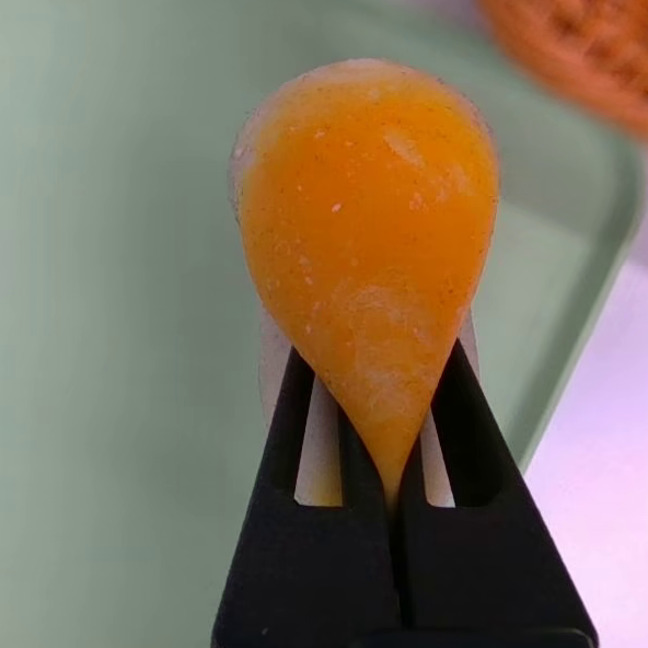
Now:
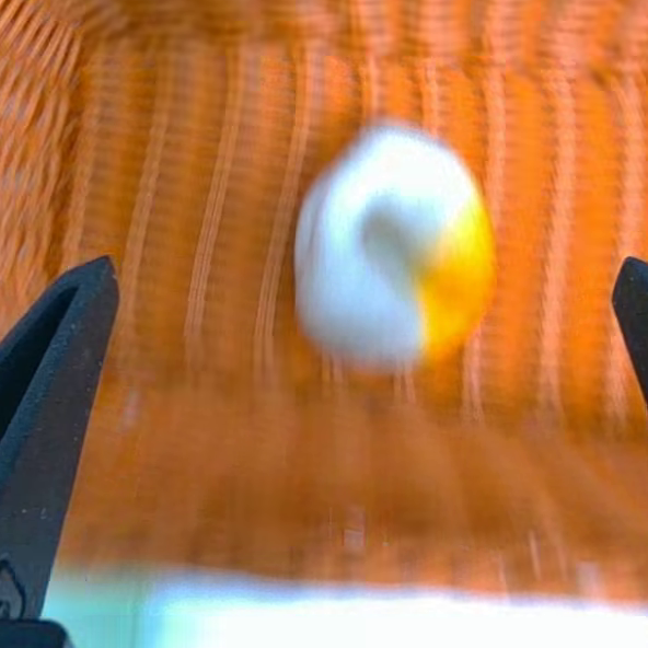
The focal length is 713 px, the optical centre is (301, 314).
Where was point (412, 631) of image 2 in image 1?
out of view
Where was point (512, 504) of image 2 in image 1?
out of view
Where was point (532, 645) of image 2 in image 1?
out of view
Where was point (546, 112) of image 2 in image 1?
out of view
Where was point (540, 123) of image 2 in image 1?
out of view
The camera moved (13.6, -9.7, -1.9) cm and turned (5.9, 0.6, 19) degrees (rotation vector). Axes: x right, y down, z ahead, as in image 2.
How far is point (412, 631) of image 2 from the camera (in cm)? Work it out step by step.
Same point in image 1: out of view, so can't triangulate
Depth by eye ≈ 25.1 cm
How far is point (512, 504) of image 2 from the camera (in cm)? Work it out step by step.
Same point in image 1: out of view, so can't triangulate
Depth by eye ≈ 19.6 cm
